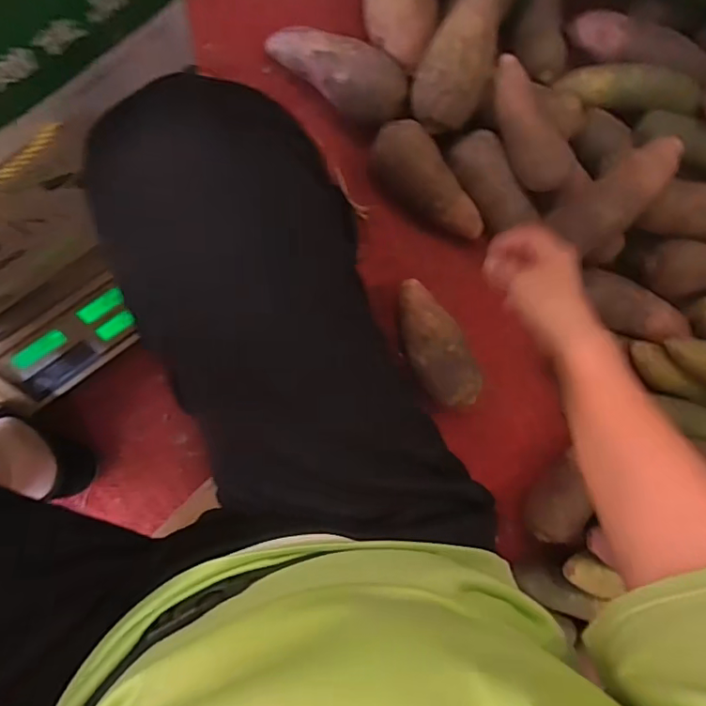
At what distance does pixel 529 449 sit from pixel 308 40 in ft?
1.968

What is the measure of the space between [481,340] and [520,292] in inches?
12.20

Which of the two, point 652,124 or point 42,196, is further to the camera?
point 652,124

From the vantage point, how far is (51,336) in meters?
0.572

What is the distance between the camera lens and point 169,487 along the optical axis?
2.242 ft

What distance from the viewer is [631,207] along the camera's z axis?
638mm

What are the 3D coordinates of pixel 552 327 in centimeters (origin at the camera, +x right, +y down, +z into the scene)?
(15.5, -2.0, 40.4)

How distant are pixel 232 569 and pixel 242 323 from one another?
140mm

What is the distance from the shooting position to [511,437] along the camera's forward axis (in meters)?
0.733

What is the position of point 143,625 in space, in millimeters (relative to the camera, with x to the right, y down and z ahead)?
(-114, 148, 283)

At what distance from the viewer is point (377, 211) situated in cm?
70.1

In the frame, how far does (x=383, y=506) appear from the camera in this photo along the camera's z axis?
32.2 centimetres

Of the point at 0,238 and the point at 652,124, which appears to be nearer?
the point at 0,238

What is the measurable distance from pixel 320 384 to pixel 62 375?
436 mm

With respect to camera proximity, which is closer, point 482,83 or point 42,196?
point 42,196

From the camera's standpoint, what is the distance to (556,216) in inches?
26.18

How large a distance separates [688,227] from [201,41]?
26.19 inches

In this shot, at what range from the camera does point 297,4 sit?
72.4cm

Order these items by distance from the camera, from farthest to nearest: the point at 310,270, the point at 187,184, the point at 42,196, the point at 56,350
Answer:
1. the point at 56,350
2. the point at 42,196
3. the point at 310,270
4. the point at 187,184

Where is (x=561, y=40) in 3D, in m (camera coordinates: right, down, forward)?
(0.273, -0.409, 0.682)

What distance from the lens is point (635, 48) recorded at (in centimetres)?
69.8

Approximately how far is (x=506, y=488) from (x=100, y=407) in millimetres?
550

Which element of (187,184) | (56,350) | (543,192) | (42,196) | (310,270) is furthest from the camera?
(543,192)
